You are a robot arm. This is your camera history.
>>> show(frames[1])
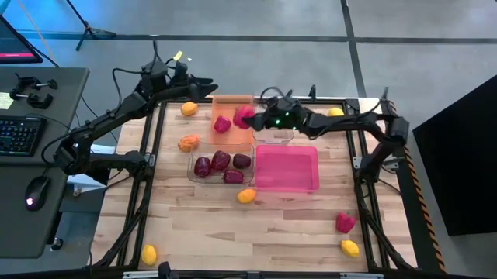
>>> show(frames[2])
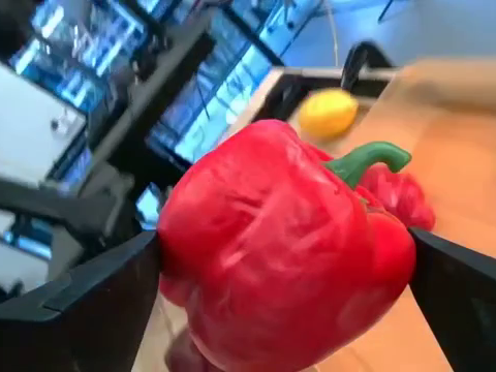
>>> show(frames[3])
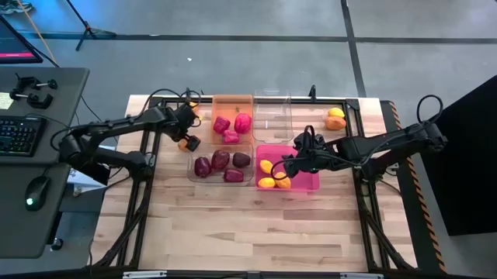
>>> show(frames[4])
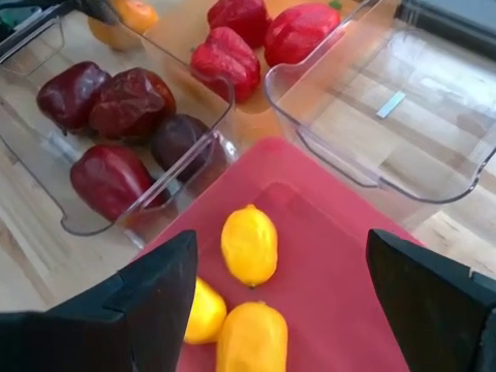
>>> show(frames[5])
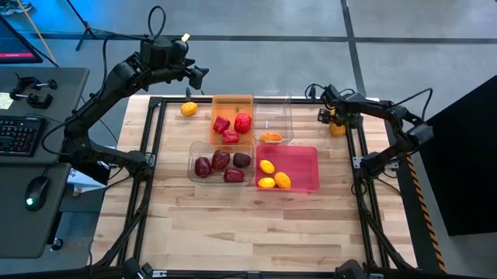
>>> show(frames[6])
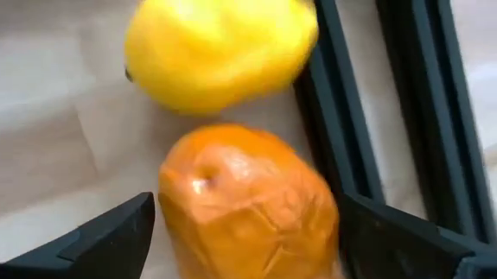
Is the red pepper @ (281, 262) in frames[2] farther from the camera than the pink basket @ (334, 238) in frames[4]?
no

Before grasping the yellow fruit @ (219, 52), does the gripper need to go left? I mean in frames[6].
yes

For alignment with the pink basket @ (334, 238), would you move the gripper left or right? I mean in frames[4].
right

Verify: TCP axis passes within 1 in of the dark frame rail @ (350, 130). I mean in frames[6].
no

